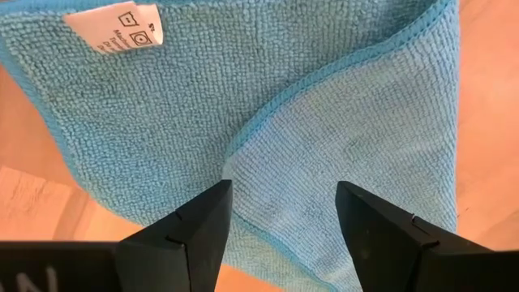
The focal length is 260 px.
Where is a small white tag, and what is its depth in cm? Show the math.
Position in the image: (117, 27)
Opposite edges: (78, 34), (160, 20)
Size in the image = √((160 - 78)² + (34 - 20)²) = 83 px
True size ≈ 2.6 cm
Depth = focal length × true size / size in the image = 260 × 2.6 / 83 = 8.1 cm
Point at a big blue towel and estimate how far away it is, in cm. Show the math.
Position in the image: (290, 96)
Opposite edges: (59, 145), (454, 145)
Size in the image = 454 - 59 = 395 px
True size ≈ 17.3 cm
Depth = focal length × true size / size in the image = 260 × 17.3 / 395 = 11.4 cm
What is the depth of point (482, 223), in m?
0.17
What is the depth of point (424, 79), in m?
0.10
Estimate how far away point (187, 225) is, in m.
0.07
